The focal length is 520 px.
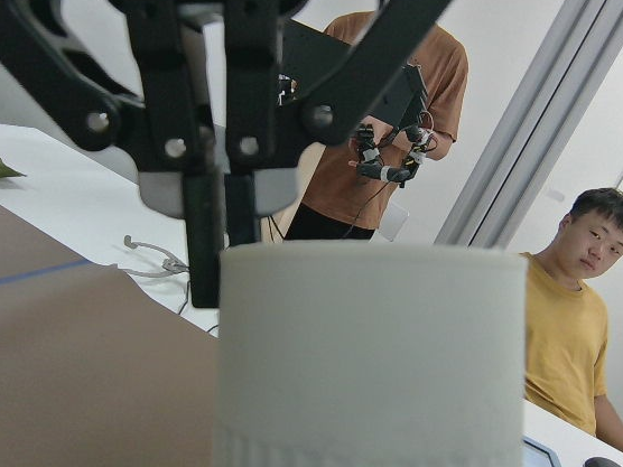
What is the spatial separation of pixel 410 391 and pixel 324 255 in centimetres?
3.0

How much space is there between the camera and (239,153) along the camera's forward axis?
0.125 m

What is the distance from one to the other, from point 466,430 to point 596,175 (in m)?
2.428

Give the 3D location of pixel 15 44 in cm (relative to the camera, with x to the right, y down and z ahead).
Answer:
(-6.7, -4.3, 11.6)

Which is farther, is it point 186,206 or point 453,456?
point 186,206

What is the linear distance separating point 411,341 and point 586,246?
152.3 cm

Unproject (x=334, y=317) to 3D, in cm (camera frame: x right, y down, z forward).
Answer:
(0.4, 1.6, 10.0)

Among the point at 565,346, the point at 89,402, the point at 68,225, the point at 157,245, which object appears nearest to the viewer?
the point at 89,402

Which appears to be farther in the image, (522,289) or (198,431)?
(198,431)

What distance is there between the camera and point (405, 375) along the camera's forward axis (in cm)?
9.8

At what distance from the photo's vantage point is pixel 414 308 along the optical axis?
98 mm

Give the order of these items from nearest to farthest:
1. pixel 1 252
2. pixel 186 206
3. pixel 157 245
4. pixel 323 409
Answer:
pixel 323 409, pixel 186 206, pixel 1 252, pixel 157 245

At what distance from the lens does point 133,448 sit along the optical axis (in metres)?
0.402

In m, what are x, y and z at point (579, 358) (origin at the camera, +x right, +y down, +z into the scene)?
(0.766, 0.359, 1.491)

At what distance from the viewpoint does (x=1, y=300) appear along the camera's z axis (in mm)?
502

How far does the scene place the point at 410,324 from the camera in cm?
9.8

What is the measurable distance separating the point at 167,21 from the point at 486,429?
4.31 inches

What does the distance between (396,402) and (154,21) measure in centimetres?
9.5

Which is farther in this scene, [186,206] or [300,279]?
[186,206]

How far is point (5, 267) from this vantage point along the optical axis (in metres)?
0.559

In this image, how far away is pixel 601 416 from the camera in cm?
157.8

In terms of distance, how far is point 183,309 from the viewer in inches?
34.37

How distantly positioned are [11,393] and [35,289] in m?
0.172
